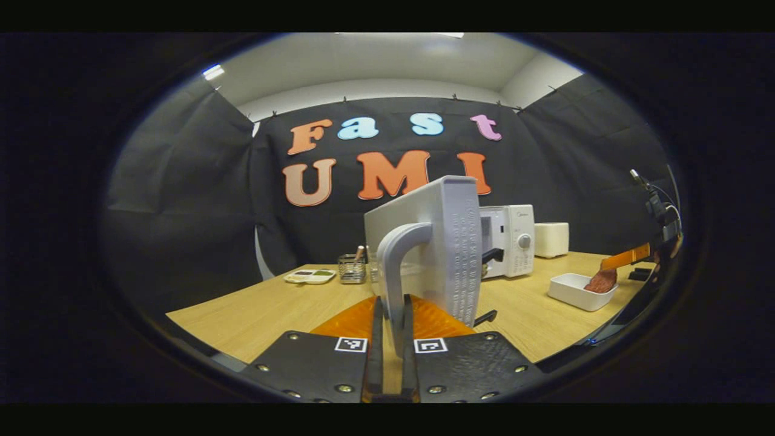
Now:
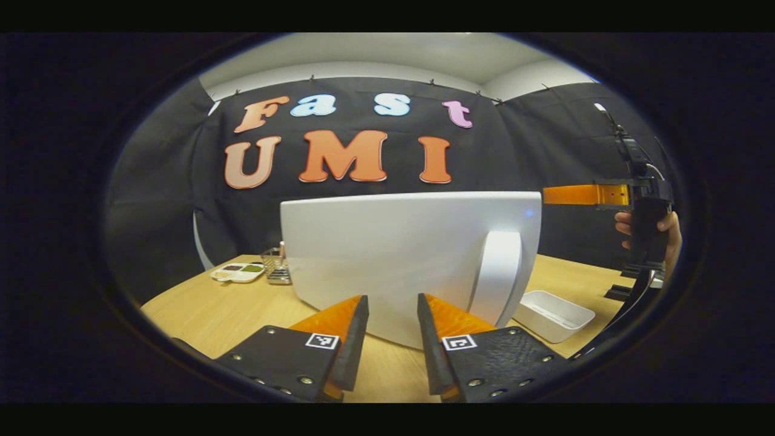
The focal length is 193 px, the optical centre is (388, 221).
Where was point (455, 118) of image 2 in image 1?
[484, 132]
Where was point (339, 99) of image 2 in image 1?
[379, 121]
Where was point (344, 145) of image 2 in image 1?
[394, 165]
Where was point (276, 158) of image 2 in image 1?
[334, 178]
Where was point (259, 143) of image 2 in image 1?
[316, 165]
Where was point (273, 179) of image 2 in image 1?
[334, 197]
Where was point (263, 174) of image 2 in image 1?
[324, 193]
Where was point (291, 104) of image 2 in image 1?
[335, 127]
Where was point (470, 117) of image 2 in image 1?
[498, 129]
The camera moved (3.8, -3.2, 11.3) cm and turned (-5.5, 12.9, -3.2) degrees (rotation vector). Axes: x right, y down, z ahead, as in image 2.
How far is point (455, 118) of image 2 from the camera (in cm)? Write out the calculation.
Match in image 1: (484, 132)
Lens distortion: too large to triangulate
Estimated depth ≈ 80.3 cm
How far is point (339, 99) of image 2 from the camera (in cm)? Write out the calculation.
Match in image 1: (379, 121)
Lens distortion: too large to triangulate
Estimated depth ≈ 83.5 cm
